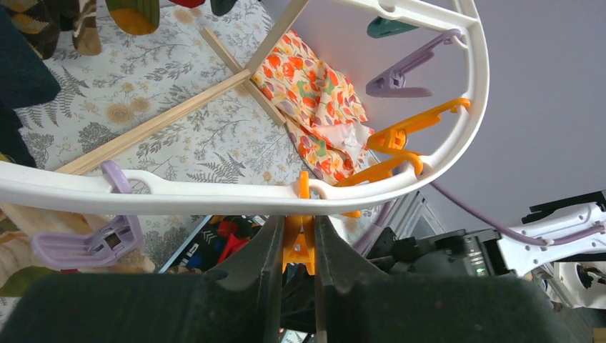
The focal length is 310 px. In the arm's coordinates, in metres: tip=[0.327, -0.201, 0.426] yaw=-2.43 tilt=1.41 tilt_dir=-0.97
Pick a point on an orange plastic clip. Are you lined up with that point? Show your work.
Orange plastic clip: pixel (299, 241)
Going straight down, the gripper lands at: (300, 213)
Offset right in the picture ≈ -0.004 m
Offset up in the picture ≈ -0.017 m
Picture right, in the arm's axes = (cos(yaw), sin(yaw)) = (cos(-2.43), sin(-2.43)) = (-0.757, -0.653)
Picture up, in the arm's axes = (-sin(yaw), cos(yaw)) = (0.653, -0.757)
Move = offset right · picture right + offset up · picture up = -0.004 · (-0.757, -0.653) + (-0.017) · (0.653, -0.757) = (-0.008, 0.015) m
Target = tip + move = (0.327, -0.201) + (-0.008, 0.015) = (0.319, -0.186) m
Length of the move = √((-0.008)² + 0.015²) = 0.017 m
Lined up (within 0.02 m)? 0.017 < 0.02, so yes
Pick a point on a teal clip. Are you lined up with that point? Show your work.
Teal clip: pixel (384, 28)
Going straight down, the gripper lands at: (300, 213)
Offset right in the picture ≈ 0.045 m
Offset up in the picture ≈ 0.133 m
Picture right, in the arm's axes = (cos(yaw), sin(yaw)) = (cos(-2.43), sin(-2.43)) = (-0.757, -0.653)
Picture up, in the arm's axes = (-sin(yaw), cos(yaw)) = (0.653, -0.757)
Move = offset right · picture right + offset up · picture up = 0.045 · (-0.757, -0.653) + 0.133 · (0.653, -0.757) = (0.053, -0.130) m
Target = tip + move = (0.327, -0.201) + (0.053, -0.130) = (0.380, -0.331) m
Length of the move = √(0.053² + (-0.130)²) = 0.140 m
Lined up (within 0.02 m)? 0.140 ≥ 0.02, so no
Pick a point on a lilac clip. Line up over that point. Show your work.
Lilac clip: pixel (386, 86)
Going straight down, the gripper lands at: (300, 213)
Offset right in the picture ≈ 0.073 m
Offset up in the picture ≈ 0.117 m
Picture right, in the arm's axes = (cos(yaw), sin(yaw)) = (cos(-2.43), sin(-2.43)) = (-0.757, -0.653)
Picture up, in the arm's axes = (-sin(yaw), cos(yaw)) = (0.653, -0.757)
Move = offset right · picture right + offset up · picture up = 0.073 · (-0.757, -0.653) + 0.117 · (0.653, -0.757) = (0.021, -0.136) m
Target = tip + move = (0.327, -0.201) + (0.021, -0.136) = (0.348, -0.337) m
Length of the move = √(0.021² + (-0.136)²) = 0.138 m
Lined up already (within 0.02 m)? 0.138 ≥ 0.02, so no
